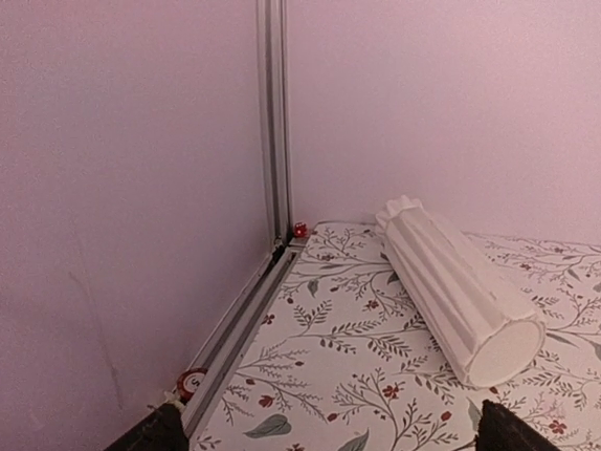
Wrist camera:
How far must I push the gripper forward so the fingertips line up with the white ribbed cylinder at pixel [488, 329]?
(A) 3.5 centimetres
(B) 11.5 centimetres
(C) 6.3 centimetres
(B)
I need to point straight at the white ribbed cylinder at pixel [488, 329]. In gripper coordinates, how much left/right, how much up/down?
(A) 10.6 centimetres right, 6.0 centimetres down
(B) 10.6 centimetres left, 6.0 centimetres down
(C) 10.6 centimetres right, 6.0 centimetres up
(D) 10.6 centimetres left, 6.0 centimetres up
(A)
